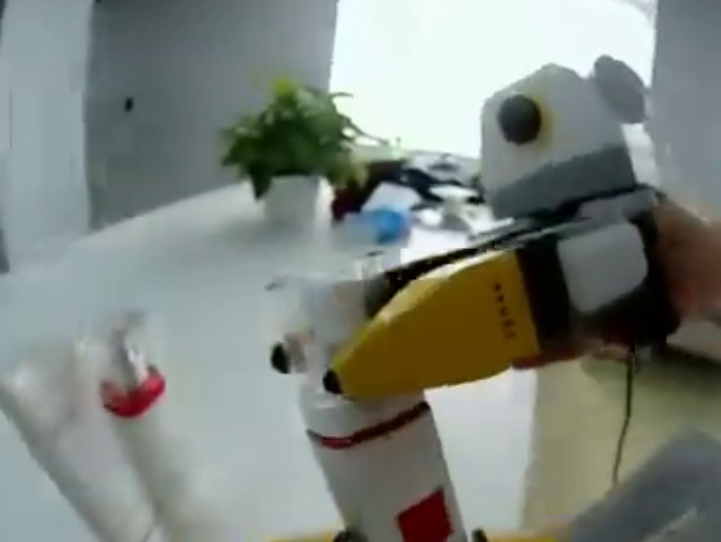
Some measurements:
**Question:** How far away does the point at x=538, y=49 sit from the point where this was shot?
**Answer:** approximately 1.83 m

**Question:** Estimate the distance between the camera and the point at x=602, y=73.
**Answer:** approximately 0.14 m

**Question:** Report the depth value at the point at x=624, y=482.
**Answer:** approximately 0.19 m

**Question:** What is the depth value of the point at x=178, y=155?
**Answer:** approximately 2.64 m

